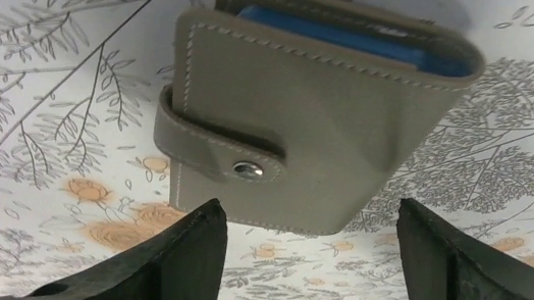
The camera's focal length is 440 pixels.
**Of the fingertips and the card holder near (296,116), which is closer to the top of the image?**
The card holder near (296,116) is nearer the top of the image than the fingertips.

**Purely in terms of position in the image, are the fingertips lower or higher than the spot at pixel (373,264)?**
The fingertips are higher in the image.

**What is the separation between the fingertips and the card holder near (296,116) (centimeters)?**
Estimated at 3.9 cm.

